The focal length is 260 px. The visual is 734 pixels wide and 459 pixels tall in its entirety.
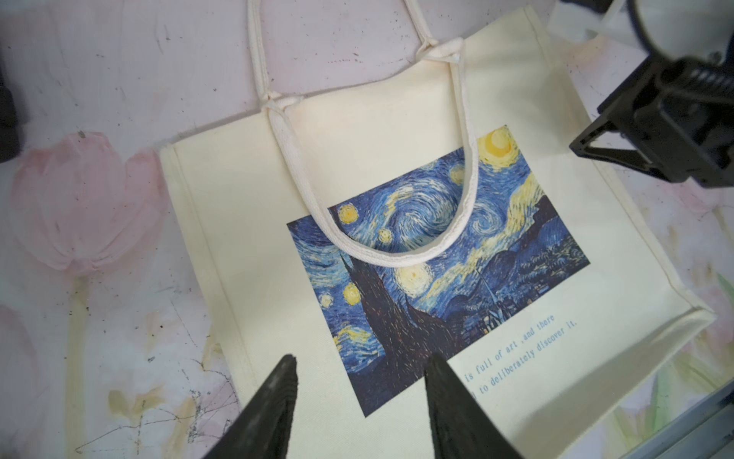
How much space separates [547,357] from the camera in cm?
24.6

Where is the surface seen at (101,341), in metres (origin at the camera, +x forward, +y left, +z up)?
(0.195, 0.198, -0.084)

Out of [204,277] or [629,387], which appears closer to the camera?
[204,277]

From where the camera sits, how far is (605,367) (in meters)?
0.256

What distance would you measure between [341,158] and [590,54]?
0.321m

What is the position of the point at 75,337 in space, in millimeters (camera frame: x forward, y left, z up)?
(193, 215, -81)

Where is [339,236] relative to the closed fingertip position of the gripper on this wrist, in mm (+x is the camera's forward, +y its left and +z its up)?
(130, 20, 40)

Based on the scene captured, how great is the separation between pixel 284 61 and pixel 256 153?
0.088 m

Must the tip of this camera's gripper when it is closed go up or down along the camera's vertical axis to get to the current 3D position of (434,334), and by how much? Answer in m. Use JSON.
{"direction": "down", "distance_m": 0.042}

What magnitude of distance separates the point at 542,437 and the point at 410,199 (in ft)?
0.784

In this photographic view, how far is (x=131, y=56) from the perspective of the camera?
0.221 metres

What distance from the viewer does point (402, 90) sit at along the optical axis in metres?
0.255

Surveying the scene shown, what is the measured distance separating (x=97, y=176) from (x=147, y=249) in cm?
6.9

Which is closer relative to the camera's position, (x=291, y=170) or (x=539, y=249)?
(x=291, y=170)

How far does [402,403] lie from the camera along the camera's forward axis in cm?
22.0

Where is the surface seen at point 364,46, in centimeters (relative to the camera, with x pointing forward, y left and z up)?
(25.5, -0.2, 16.3)

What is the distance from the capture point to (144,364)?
198 mm

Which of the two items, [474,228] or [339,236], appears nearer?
[339,236]

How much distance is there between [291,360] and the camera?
0.093m

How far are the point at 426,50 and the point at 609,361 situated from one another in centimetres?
34.8

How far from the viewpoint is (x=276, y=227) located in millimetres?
221

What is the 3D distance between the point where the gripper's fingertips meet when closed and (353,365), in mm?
136

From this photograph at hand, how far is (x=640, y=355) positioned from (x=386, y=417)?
27.0 centimetres

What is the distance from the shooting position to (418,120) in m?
0.253

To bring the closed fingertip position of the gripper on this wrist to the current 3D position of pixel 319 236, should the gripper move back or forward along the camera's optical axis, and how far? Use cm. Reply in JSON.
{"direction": "forward", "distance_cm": 13.0}
